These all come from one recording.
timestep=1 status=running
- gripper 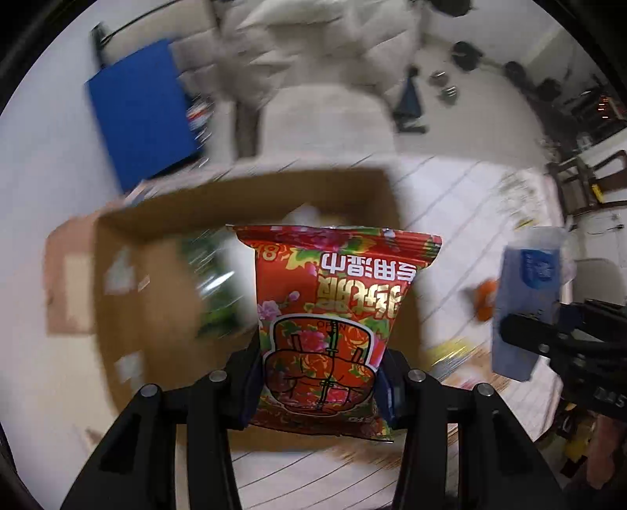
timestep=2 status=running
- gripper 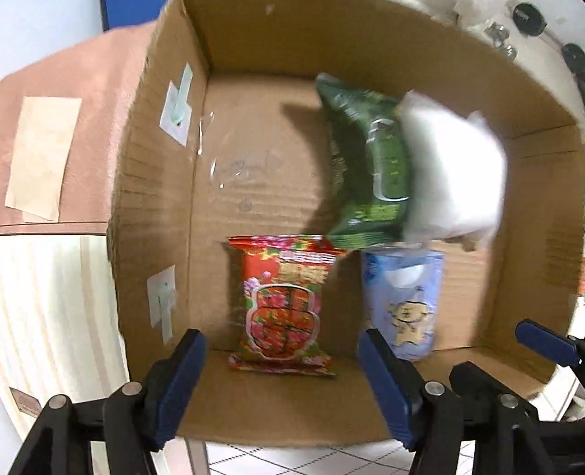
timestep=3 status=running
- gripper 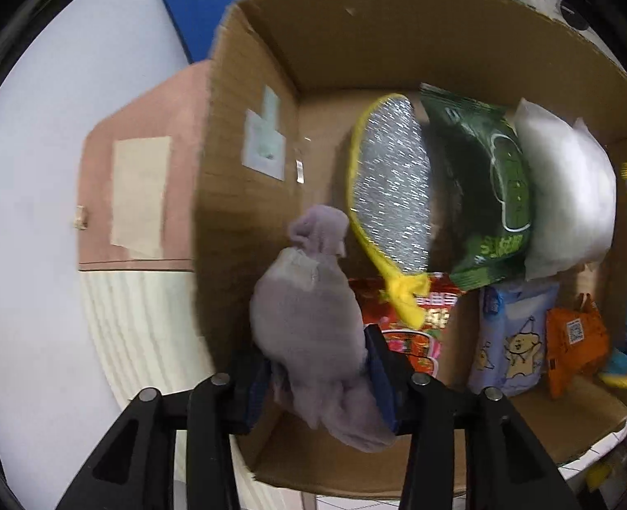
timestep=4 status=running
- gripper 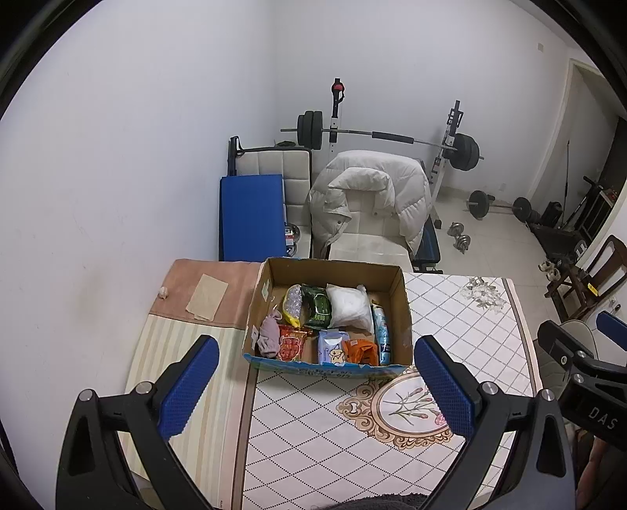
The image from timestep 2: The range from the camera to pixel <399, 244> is 188 mm.
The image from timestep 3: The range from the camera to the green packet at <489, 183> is 103 mm.
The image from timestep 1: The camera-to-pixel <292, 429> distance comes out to 91 mm.
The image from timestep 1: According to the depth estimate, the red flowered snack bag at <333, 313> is 81 mm from the camera.
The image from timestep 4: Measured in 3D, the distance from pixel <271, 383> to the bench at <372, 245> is 879 mm.
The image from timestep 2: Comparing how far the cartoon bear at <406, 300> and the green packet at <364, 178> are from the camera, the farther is the cartoon bear.
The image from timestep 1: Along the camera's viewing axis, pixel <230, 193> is 247 mm out.
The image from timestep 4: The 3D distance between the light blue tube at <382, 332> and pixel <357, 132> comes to 1695 mm.
